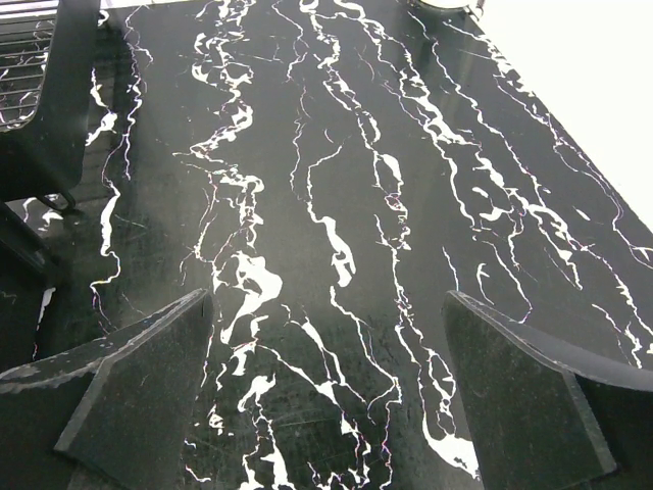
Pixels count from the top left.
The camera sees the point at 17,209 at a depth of 26.3 cm.
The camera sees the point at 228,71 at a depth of 35.1 cm.
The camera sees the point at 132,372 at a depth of 9.0 cm.
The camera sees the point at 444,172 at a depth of 28.9 cm.
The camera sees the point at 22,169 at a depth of 22.1 cm.
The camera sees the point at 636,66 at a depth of 29.5 cm.
